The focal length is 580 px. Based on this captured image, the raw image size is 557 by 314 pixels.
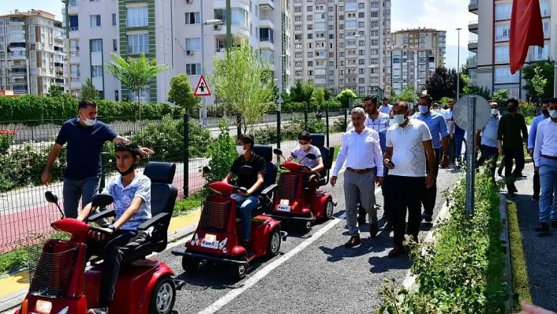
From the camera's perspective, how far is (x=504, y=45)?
253 ft

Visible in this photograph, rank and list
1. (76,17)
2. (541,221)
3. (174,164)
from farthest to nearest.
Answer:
(76,17), (541,221), (174,164)

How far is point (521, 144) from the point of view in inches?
486

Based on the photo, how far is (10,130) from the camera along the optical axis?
39.1ft

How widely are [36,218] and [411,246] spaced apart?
21.1 feet

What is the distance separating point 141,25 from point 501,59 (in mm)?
47257

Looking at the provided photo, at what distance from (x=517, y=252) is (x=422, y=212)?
9.45 ft

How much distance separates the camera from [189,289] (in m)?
6.35

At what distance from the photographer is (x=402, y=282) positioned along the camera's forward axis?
254 inches

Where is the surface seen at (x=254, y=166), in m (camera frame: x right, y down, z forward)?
(-0.33, 0.12, 7.96)

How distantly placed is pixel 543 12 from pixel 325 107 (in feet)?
99.3

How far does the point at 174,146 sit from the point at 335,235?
20.2 feet

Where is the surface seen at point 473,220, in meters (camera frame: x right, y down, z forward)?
(2.33, 0.76, 6.98)

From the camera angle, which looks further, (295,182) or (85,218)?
(295,182)

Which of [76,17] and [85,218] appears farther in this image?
[76,17]

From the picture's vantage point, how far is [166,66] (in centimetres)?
5028

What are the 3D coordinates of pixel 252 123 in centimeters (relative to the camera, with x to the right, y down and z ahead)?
(-98, -126, 2181)

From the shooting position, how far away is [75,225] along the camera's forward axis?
452 cm

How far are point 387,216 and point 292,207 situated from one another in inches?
58.1

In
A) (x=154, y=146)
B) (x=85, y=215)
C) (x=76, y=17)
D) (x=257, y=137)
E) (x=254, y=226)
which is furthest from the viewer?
(x=76, y=17)

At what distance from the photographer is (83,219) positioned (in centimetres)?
510

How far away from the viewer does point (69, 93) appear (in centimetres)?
6222
